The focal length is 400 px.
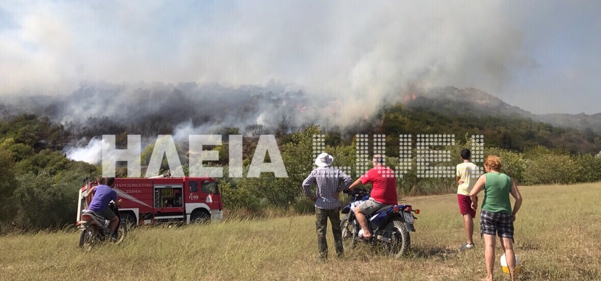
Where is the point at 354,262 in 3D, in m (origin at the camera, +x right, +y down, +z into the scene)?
(0.81, 1.81, 5.98)

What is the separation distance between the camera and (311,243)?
7699 millimetres

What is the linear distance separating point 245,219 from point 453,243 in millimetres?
10494

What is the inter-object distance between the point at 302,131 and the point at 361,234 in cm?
2339

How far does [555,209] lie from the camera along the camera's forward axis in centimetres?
1205

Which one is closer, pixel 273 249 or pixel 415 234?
pixel 273 249

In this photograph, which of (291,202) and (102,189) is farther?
(291,202)

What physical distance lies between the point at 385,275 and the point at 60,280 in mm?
4253

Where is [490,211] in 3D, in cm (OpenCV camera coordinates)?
(220, 82, 467)

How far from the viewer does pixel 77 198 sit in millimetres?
26359

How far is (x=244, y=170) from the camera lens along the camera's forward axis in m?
35.1

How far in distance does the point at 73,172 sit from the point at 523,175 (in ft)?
167

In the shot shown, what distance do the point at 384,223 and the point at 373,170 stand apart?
0.90 m

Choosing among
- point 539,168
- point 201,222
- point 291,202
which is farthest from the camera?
point 539,168

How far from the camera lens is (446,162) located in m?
43.5

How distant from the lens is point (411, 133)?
61219mm

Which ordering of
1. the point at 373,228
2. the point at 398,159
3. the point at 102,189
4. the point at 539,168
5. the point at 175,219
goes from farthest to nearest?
the point at 539,168, the point at 398,159, the point at 175,219, the point at 102,189, the point at 373,228

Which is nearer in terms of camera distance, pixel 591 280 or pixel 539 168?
pixel 591 280

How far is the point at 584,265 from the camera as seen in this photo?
16.9 ft

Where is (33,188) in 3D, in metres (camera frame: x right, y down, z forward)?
(-16.77, 3.01, 25.23)

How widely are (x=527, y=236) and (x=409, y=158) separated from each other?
34195 mm

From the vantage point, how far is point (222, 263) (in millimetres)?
6156

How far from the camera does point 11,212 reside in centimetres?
2423
